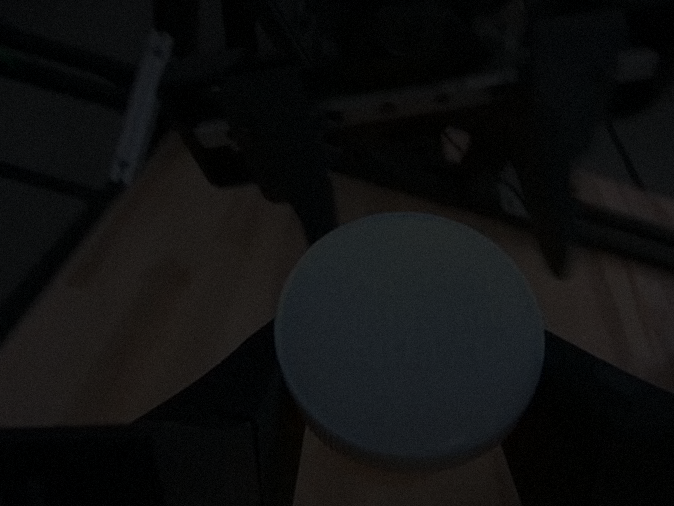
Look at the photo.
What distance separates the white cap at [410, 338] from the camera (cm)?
7.0 cm

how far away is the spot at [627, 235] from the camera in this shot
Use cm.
58.3 cm

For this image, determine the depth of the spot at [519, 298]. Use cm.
7.2 cm

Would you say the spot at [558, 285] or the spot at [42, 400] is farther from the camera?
the spot at [558, 285]

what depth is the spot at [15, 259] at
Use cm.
138.6 cm

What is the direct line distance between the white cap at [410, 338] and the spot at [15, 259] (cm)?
161.8 cm

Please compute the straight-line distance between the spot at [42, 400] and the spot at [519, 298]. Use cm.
33.9 cm

